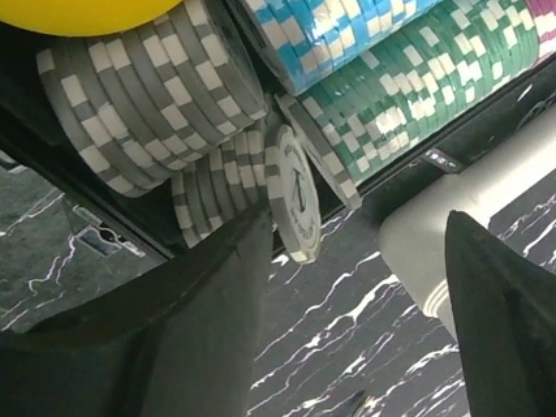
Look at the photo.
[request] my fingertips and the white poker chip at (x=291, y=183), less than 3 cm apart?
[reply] Yes
